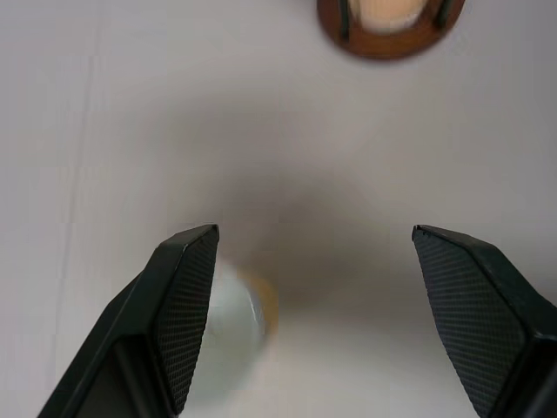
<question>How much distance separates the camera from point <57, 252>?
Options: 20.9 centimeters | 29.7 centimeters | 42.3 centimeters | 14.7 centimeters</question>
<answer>29.7 centimeters</answer>
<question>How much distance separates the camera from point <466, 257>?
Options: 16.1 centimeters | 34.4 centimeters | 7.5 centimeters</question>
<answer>7.5 centimeters</answer>
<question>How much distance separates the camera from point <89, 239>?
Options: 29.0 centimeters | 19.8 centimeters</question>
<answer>29.0 centimeters</answer>
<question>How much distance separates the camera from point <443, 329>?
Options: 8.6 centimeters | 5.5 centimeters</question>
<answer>8.6 centimeters</answer>
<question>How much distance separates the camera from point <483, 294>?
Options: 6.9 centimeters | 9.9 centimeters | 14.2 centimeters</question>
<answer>6.9 centimeters</answer>
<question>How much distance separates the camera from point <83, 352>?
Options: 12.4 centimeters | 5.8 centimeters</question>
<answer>5.8 centimeters</answer>
